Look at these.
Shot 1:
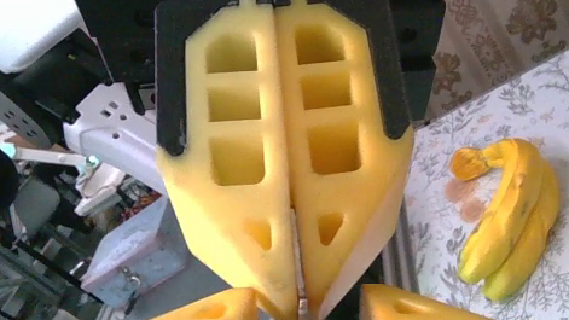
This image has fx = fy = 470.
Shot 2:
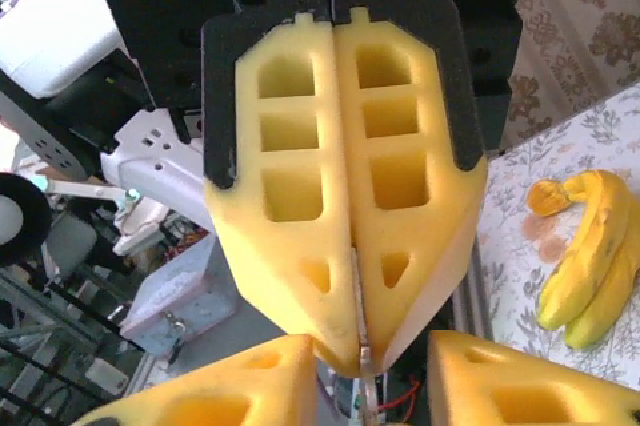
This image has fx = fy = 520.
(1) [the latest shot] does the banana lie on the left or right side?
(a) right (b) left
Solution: (a)
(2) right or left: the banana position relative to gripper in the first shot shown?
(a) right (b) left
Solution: (a)
